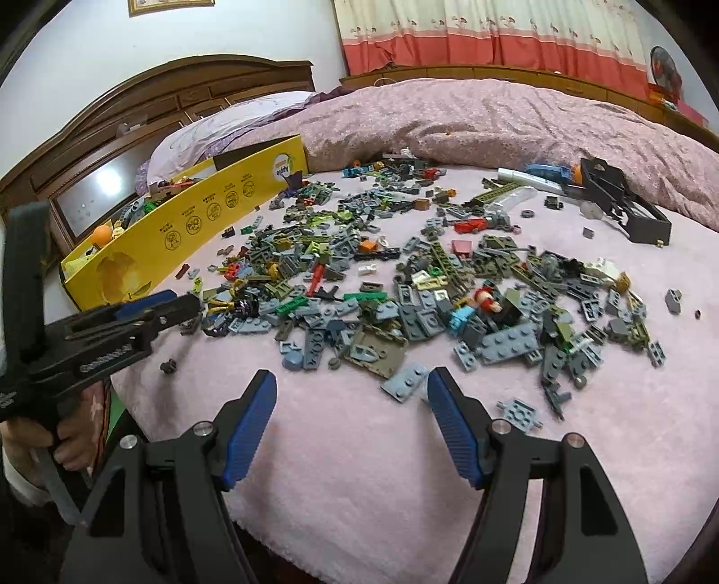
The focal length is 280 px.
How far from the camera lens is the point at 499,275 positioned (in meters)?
0.178

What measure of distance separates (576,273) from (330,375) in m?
0.190

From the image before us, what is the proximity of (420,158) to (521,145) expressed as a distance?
0.574 feet

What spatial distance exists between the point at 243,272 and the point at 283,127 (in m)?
0.507

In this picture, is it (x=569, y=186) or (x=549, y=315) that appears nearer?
(x=549, y=315)

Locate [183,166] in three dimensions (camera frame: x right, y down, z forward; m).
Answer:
(-0.520, -0.411, 0.664)

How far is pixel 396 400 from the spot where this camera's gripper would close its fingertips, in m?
0.027

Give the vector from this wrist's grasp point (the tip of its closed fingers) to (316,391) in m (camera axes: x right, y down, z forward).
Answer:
(-0.021, 0.015, 0.020)

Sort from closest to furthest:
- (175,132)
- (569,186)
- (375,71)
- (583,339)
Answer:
(583,339) → (569,186) → (175,132) → (375,71)

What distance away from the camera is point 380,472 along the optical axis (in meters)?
0.108

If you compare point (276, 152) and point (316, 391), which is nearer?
point (316, 391)

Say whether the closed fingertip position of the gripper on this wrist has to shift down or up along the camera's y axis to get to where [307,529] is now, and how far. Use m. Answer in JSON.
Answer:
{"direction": "down", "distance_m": 0.067}

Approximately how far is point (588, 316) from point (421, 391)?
0.123 metres

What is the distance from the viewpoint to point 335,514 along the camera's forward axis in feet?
0.314

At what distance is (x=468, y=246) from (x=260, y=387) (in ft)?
0.587

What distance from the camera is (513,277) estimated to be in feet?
0.592

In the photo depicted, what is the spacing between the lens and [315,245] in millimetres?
243

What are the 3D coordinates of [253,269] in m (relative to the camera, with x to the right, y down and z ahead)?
(-0.091, -0.028, 0.243)

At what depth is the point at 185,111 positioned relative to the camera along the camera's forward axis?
0.872 metres

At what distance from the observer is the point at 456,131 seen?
14.97 inches

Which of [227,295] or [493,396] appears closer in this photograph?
[493,396]

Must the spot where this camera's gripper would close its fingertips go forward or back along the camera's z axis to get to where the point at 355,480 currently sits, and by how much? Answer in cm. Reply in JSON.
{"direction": "back", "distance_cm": 2.2}

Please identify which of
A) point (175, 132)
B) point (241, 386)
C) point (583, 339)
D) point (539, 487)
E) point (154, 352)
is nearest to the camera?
point (539, 487)

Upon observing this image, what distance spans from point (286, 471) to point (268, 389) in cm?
4.6

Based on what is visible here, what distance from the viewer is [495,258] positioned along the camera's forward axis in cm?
18.9

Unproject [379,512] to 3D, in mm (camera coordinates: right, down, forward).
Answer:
(12, 92, 93)

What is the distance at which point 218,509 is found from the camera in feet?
0.148
